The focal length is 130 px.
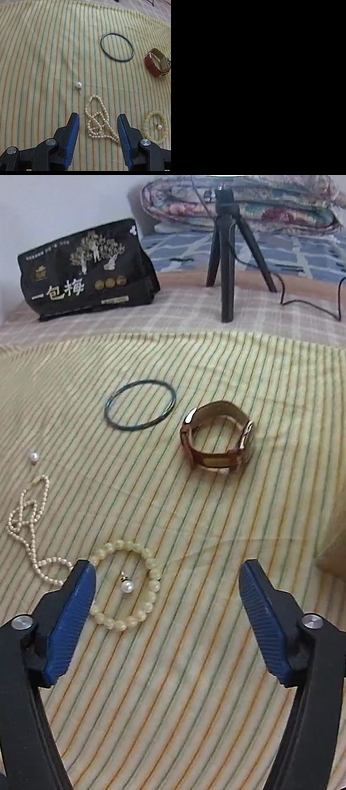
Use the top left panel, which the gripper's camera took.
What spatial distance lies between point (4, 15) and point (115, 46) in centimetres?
23.3

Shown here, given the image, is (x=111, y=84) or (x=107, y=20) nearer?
(x=111, y=84)

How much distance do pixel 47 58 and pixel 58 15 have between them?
0.105m

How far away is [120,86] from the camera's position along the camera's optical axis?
21.0cm

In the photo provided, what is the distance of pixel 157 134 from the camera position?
0.197 m

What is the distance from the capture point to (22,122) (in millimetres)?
156

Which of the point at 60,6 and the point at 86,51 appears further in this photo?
the point at 60,6

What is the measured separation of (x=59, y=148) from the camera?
0.250ft

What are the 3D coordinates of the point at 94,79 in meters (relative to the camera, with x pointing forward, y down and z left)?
(0.204, -0.009, -0.014)

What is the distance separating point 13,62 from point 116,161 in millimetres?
210

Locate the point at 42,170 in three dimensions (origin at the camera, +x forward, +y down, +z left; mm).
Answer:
(57, 44, 23)

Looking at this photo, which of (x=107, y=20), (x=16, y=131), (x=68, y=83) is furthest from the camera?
(x=107, y=20)

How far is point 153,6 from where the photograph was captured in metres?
0.366

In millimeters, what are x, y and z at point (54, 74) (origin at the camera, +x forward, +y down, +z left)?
(191, -15, 45)

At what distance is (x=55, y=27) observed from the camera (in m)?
0.221

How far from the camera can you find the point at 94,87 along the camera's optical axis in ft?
0.653

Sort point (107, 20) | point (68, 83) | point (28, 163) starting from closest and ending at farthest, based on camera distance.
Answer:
point (28, 163) → point (68, 83) → point (107, 20)

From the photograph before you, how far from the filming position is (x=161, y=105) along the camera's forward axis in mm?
217

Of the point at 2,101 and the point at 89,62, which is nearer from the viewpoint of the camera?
the point at 2,101

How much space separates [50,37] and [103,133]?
6.92 inches

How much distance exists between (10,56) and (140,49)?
0.245 metres

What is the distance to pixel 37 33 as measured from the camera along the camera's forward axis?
0.207m

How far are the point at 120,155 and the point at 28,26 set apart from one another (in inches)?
10.25
